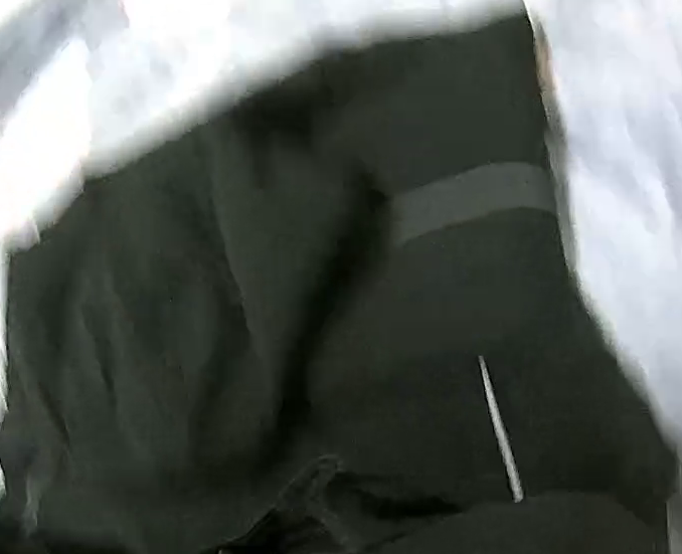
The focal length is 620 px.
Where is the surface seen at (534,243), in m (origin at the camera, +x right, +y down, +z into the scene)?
(0.096, -0.019, 0.298)

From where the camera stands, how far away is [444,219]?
316 mm

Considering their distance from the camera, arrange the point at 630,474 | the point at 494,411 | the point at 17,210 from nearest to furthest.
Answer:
the point at 630,474, the point at 494,411, the point at 17,210

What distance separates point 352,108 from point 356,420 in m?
0.187

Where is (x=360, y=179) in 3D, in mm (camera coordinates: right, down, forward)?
(11, -55, 345)

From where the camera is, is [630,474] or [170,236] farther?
[170,236]

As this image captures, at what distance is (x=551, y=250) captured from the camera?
29.7cm

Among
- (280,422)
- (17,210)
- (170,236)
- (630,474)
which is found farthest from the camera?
(17,210)

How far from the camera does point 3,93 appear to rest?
89.6 centimetres

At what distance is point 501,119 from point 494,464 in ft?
0.628

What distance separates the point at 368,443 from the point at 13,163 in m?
0.702

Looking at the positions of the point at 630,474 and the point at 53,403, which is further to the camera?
the point at 53,403

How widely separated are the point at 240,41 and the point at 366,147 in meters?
0.301

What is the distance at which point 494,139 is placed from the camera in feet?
1.086

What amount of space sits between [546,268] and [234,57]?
0.401 metres

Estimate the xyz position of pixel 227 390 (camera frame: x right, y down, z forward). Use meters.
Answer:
(-0.062, 0.061, 0.330)

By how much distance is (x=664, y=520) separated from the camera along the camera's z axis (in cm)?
21.3

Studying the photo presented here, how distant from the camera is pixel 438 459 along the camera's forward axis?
26.8cm

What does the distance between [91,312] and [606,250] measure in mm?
326

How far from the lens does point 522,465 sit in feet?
0.817

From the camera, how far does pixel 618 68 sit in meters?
0.345

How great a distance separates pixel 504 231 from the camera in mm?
303

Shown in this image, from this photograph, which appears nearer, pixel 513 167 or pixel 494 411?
pixel 494 411
